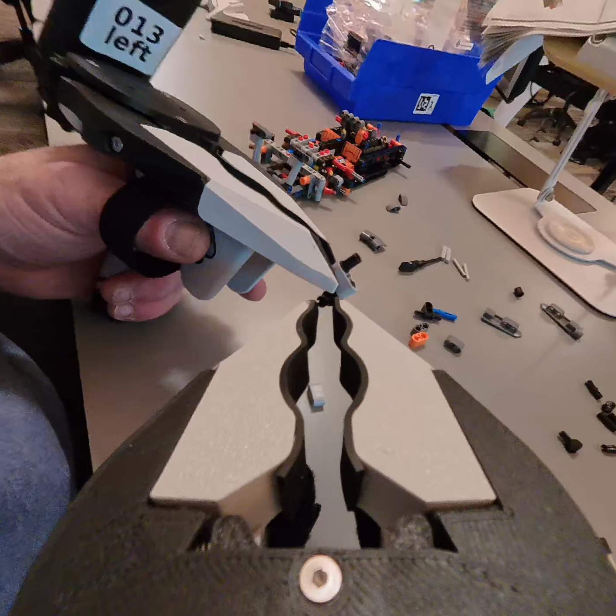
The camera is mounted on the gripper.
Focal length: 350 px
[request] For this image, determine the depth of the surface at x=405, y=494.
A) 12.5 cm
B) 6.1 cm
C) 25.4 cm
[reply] B) 6.1 cm
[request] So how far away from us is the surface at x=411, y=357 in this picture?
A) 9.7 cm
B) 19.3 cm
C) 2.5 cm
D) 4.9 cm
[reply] A) 9.7 cm
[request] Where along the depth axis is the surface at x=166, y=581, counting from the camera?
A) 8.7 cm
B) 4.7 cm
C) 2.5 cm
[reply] B) 4.7 cm
